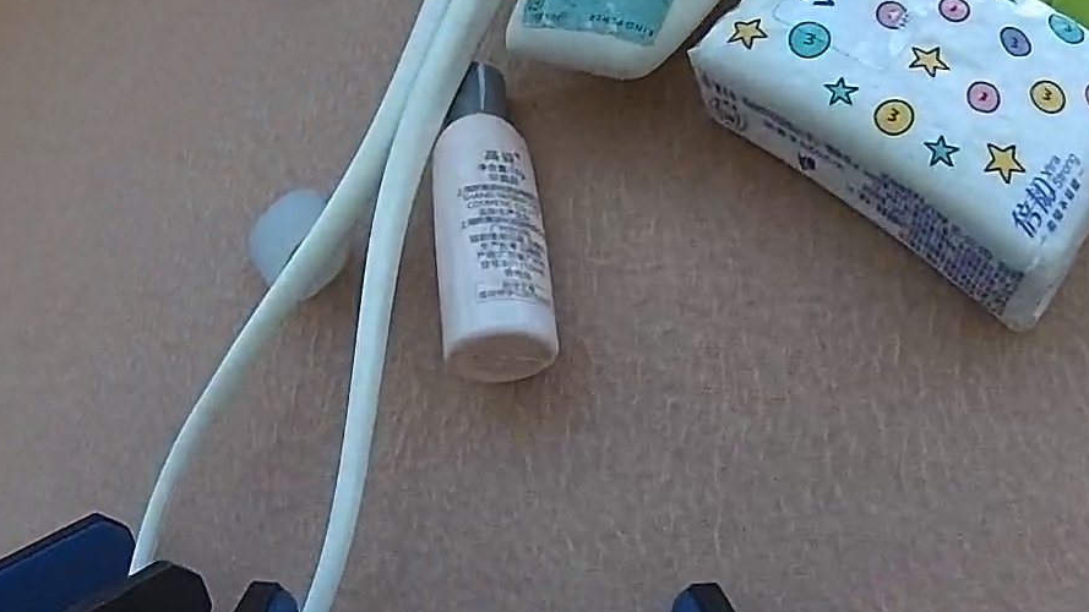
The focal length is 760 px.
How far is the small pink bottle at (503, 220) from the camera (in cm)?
14.2
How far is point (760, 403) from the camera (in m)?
0.126
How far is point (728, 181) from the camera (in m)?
0.138
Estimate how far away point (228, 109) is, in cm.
20.4
